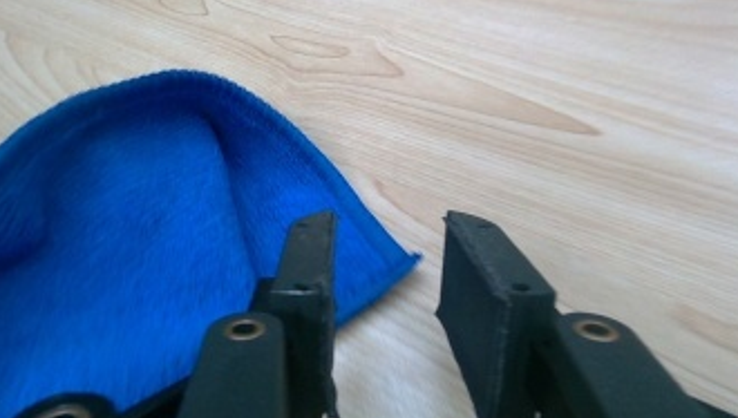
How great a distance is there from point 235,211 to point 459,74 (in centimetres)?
9.8

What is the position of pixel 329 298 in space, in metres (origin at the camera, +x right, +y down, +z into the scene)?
(-0.006, 0.014, 0.076)

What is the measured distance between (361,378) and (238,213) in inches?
2.31

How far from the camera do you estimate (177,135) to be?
14.9cm

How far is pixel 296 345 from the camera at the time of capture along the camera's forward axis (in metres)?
0.074

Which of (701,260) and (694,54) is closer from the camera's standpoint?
(701,260)

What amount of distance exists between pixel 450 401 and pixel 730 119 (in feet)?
0.430

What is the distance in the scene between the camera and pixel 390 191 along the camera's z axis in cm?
15.7

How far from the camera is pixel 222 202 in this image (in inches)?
5.47

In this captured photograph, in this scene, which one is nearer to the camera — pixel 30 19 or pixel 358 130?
pixel 358 130

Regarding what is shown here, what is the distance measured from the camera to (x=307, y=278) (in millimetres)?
76

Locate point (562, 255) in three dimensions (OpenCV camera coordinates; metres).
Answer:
(0.055, 0.013, 0.140)

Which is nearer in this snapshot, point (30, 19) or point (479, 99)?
point (479, 99)

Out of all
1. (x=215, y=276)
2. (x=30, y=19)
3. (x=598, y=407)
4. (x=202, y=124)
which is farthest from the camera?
(x=30, y=19)

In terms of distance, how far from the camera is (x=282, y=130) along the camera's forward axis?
5.75 inches

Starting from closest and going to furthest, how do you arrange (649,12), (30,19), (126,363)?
(126,363) < (649,12) < (30,19)

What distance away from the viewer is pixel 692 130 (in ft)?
0.530

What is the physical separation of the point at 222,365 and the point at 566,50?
176 mm

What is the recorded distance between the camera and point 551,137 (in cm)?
16.4

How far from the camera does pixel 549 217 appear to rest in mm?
147

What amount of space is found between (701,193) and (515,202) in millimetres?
54

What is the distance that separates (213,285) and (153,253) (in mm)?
19

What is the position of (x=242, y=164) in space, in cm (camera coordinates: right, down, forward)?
(-3.9, -1.4, 14.8)
